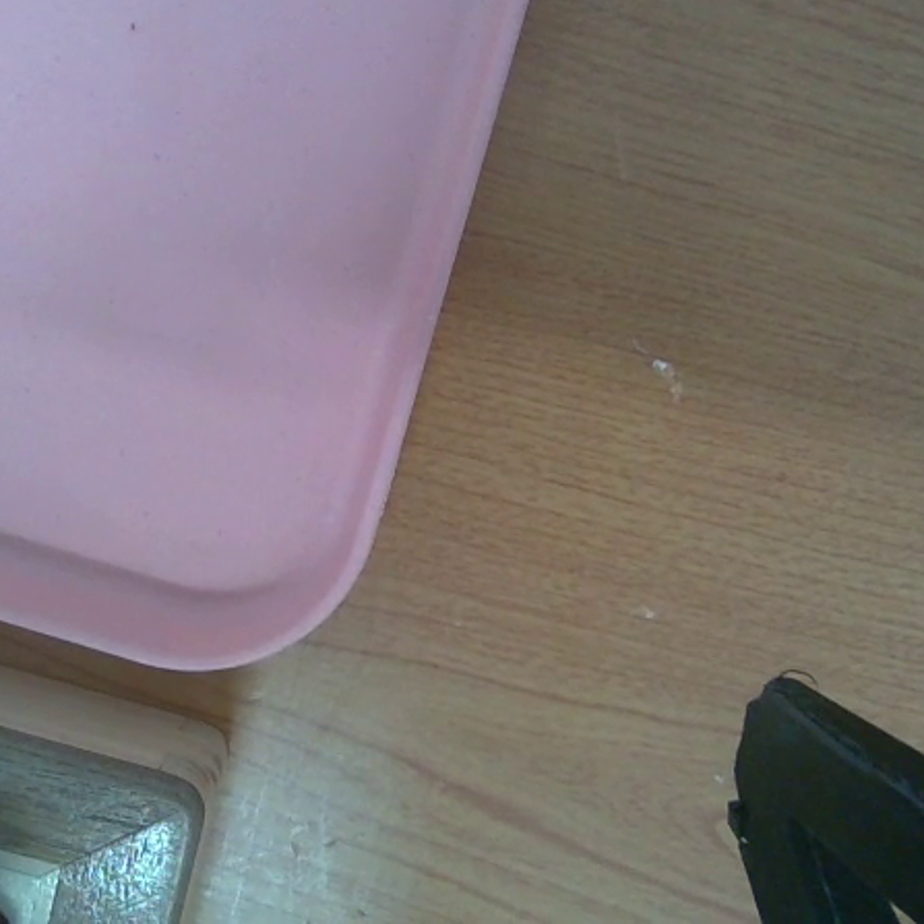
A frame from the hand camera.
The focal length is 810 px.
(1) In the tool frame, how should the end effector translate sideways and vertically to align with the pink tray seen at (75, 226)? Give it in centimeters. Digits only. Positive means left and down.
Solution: (5.5, -3.9)
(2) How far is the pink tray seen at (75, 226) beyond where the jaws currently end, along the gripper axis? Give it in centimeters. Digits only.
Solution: 8.3
